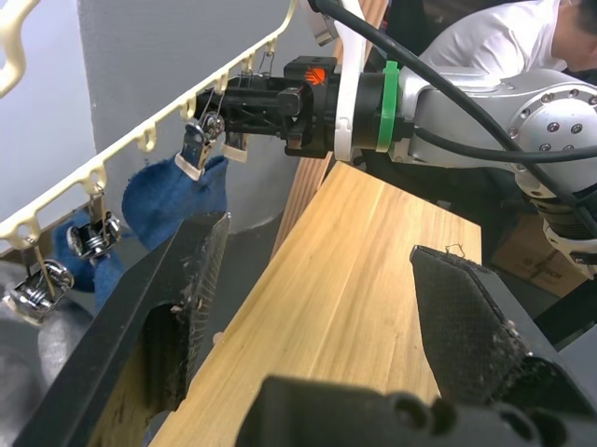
Find the white sleeve. Give the pixel, then the depth in cm.
(504, 38), 88.0 centimetres
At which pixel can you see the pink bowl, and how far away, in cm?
This image doesn't seem to have a pink bowl in it.
